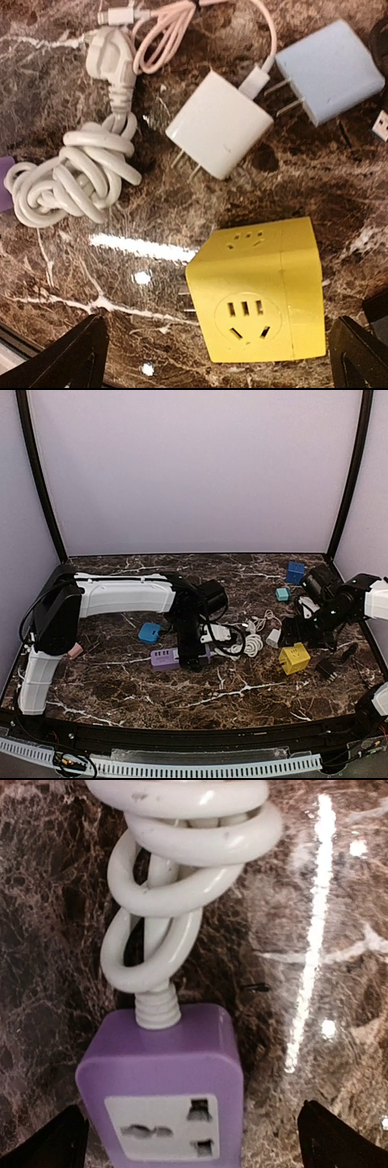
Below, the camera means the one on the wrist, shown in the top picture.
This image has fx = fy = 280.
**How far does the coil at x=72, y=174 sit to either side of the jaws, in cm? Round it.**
Left: 9cm

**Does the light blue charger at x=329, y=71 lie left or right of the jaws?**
Right

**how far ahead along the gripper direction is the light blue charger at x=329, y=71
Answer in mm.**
69mm

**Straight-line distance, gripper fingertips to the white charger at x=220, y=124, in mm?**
97mm

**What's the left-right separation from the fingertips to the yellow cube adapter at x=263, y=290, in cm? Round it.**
Right: 2cm

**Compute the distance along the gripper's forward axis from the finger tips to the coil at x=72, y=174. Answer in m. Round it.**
0.08m

